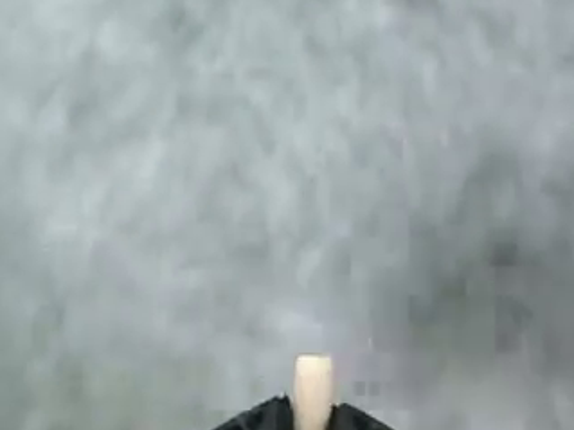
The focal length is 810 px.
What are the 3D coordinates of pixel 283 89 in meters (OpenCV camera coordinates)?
(0.000, -0.023, 0.150)

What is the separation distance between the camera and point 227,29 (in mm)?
150

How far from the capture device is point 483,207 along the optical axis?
14.7 centimetres

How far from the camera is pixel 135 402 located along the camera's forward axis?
0.532 ft

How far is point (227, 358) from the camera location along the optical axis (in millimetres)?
158

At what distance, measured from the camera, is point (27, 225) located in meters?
0.160

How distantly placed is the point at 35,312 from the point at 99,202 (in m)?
0.026

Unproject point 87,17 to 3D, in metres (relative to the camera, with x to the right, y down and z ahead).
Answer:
(-0.035, -0.035, 0.154)

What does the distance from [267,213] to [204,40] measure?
0.106ft

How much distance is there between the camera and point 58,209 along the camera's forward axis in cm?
15.9

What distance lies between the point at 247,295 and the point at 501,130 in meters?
0.056

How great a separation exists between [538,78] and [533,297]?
4.0cm

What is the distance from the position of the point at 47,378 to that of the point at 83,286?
0.021 m

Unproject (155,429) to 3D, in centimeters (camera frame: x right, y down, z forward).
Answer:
(-2.6, 4.3, 16.3)

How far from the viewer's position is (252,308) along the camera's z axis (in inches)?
6.15

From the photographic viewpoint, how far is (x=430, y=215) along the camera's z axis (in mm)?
149

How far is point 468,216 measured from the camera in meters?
0.148
